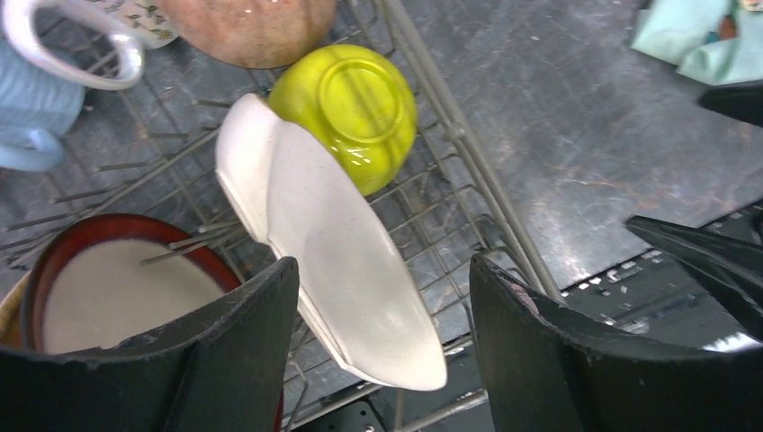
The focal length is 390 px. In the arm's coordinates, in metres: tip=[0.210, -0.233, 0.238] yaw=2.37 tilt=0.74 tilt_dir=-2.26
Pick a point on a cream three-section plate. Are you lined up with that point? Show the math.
Cream three-section plate: at (303, 209)
Going straight down, the gripper lands at: (384, 259)
Gap right in the picture ~ -0.035 m
Gap up in the picture ~ 0.019 m
Picture right, in the arm's axes = (cos(yaw), sin(yaw)) = (cos(2.37), sin(2.37)) = (-0.717, 0.697)
Picture up, in the arm's axes = (-sin(yaw), cos(yaw)) = (-0.697, -0.717)
Move = gap right * picture right + gap up * picture up = -0.035 * (-0.717, 0.697) + 0.019 * (-0.697, -0.717) = (0.012, -0.038) m
New position = tip + move = (0.210, -0.233) + (0.012, -0.038) = (0.222, -0.271) m
Distance to move = sqrt(0.012**2 + (-0.038)**2) = 0.040 m
Lined up (within 0.02 m)? 0.040 >= 0.02, so no
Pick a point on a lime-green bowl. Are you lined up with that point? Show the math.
Lime-green bowl: at (343, 94)
Going straight down, the gripper lands at: (384, 259)
Gap right in the picture ~ -0.034 m
Gap up in the picture ~ 0.083 m
Picture right, in the arm's axes = (cos(yaw), sin(yaw)) = (cos(2.37), sin(2.37)) = (-0.717, 0.697)
Picture up, in the arm's axes = (-sin(yaw), cos(yaw)) = (-0.697, -0.717)
Move = gap right * picture right + gap up * picture up = -0.034 * (-0.717, 0.697) + 0.083 * (-0.697, -0.717) = (-0.033, -0.083) m
New position = tip + move = (0.210, -0.233) + (-0.033, -0.083) = (0.177, -0.316) m
Distance to move = sqrt((-0.033)**2 + (-0.083)**2) = 0.089 m
Lined up (within 0.02 m)? 0.089 >= 0.02, so no
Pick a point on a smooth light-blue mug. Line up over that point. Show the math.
Smooth light-blue mug: at (40, 98)
Going straight down, the gripper lands at: (384, 259)
Gap right in the picture ~ -0.272 m
Gap up in the picture ~ 0.089 m
Picture right, in the arm's axes = (cos(yaw), sin(yaw)) = (cos(2.37), sin(2.37)) = (-0.717, 0.697)
Picture up, in the arm's axes = (-sin(yaw), cos(yaw)) = (-0.697, -0.717)
Move = gap right * picture right + gap up * picture up = -0.272 * (-0.717, 0.697) + 0.089 * (-0.697, -0.717) = (0.133, -0.253) m
New position = tip + move = (0.210, -0.233) + (0.133, -0.253) = (0.343, -0.486) m
Distance to move = sqrt(0.133**2 + (-0.253)**2) = 0.286 m
Already lined up (within 0.02 m)? 0.286 >= 0.02, so no
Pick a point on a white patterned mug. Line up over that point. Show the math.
White patterned mug: at (128, 20)
Going straight down, the gripper lands at: (384, 259)
Gap right in the picture ~ -0.191 m
Gap up in the picture ~ 0.141 m
Picture right, in the arm's axes = (cos(yaw), sin(yaw)) = (cos(2.37), sin(2.37)) = (-0.717, 0.697)
Picture up, in the arm's axes = (-sin(yaw), cos(yaw)) = (-0.697, -0.717)
Move = gap right * picture right + gap up * picture up = -0.191 * (-0.717, 0.697) + 0.141 * (-0.697, -0.717) = (0.039, -0.234) m
New position = tip + move = (0.210, -0.233) + (0.039, -0.234) = (0.249, -0.467) m
Distance to move = sqrt(0.039**2 + (-0.234)**2) = 0.237 m
Already lined up (within 0.02 m)? 0.237 >= 0.02, so no
